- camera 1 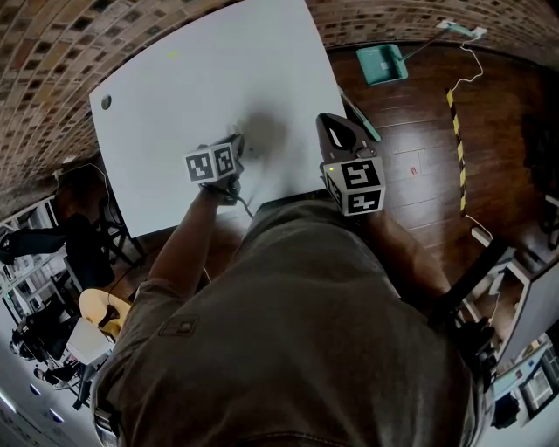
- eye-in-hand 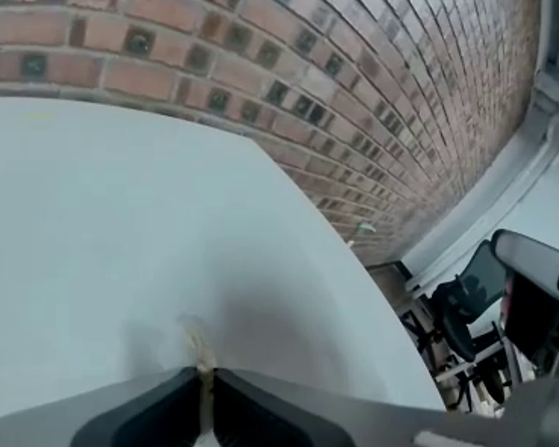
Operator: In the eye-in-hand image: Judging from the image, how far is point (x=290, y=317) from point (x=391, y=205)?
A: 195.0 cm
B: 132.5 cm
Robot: B
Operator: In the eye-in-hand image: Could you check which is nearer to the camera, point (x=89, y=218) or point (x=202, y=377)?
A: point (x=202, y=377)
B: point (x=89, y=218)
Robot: A
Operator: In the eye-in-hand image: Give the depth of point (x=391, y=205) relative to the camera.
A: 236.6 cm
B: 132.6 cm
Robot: B
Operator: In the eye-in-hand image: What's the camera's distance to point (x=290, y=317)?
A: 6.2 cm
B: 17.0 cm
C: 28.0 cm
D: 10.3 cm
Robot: B
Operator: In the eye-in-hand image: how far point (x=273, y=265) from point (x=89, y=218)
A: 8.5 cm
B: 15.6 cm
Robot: B
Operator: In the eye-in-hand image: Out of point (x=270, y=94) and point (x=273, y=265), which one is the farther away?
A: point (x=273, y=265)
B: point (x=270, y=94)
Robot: B
